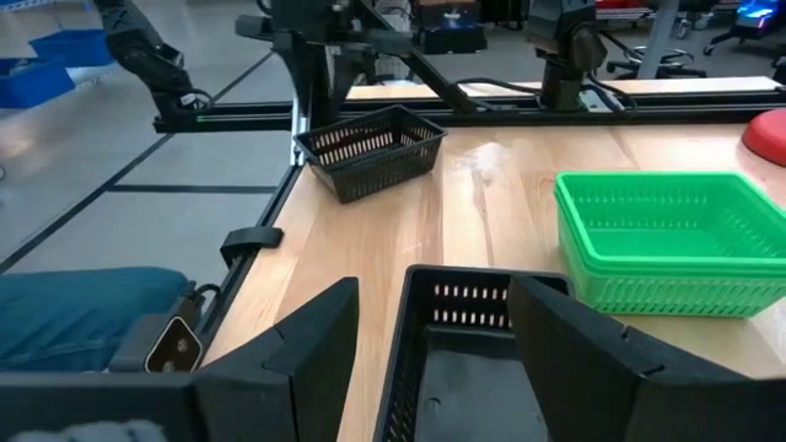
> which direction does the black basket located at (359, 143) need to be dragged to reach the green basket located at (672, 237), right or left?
Right
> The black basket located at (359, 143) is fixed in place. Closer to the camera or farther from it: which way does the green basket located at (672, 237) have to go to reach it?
Farther
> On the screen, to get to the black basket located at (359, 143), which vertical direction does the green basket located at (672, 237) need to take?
Up
